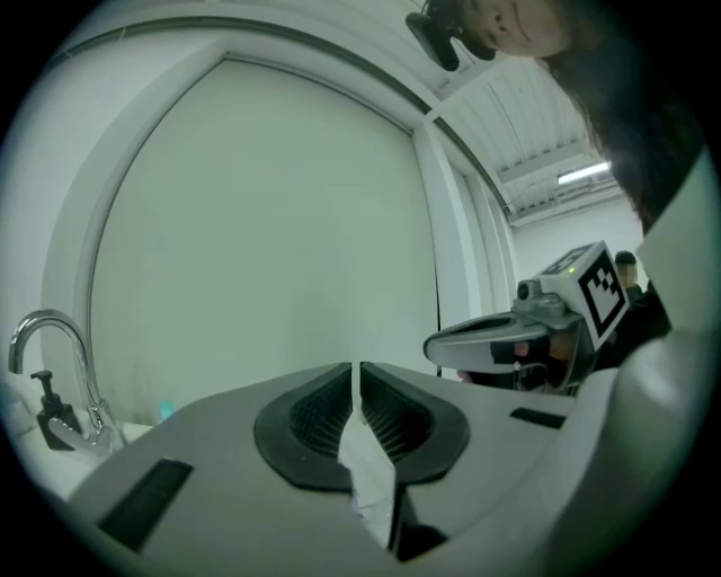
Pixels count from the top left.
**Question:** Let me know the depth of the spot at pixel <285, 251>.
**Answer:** Looks like 51.0 cm.

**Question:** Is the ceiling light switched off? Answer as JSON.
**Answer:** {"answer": "no"}

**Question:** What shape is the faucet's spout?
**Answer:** The spout is curved like an upside-down U.

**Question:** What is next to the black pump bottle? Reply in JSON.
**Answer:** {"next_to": "chrome faucet"}

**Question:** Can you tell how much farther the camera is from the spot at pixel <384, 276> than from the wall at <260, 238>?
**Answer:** The spot at pixel <384, 276> is 27.1 cm farther back.

